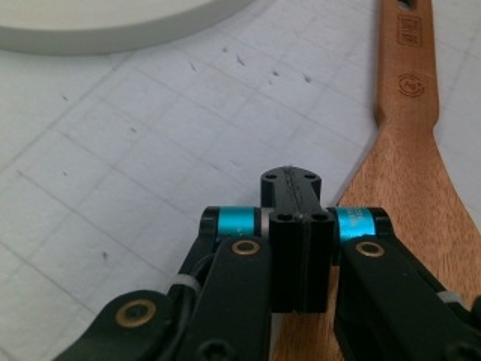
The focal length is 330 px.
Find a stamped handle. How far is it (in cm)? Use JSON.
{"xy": [406, 101], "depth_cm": 13.6}
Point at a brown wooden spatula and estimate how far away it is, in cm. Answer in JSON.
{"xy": [400, 184], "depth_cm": 11.8}
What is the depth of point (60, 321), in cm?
9.4
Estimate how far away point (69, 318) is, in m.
0.094
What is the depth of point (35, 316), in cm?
9.4
